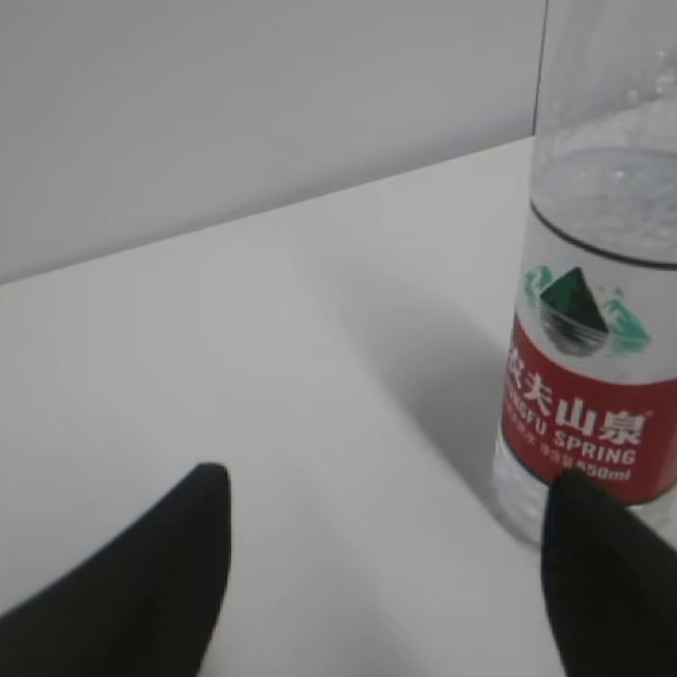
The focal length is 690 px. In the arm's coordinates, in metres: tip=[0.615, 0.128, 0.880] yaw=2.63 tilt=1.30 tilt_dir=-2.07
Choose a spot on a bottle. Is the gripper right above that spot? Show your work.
Bottle: pixel (673, 102)
Where the gripper would land: below the image
Gap right in the image ≈ 0.067 m
Gap up in the image ≈ 0.083 m
Image right, in the arm's axes = (cos(yaw), sin(yaw)) = (cos(2.63), sin(2.63)) = (-0.872, 0.490)
Image up, in the arm's axes = (-sin(yaw), cos(yaw)) = (-0.490, -0.872)
Move = gap right × image right + gap up × image up = 0.067 × (-0.872, 0.490) + 0.083 × (-0.490, -0.872) = (-0.099, -0.040) m
Goal = tip + move = (0.615, 0.128) + (-0.099, -0.040) = (0.516, 0.088) m
Distance to move = √((-0.099)² + (-0.040)²) = 0.107 m
Lined up (within 0.02 m)? 0.107 ≥ 0.02, so no
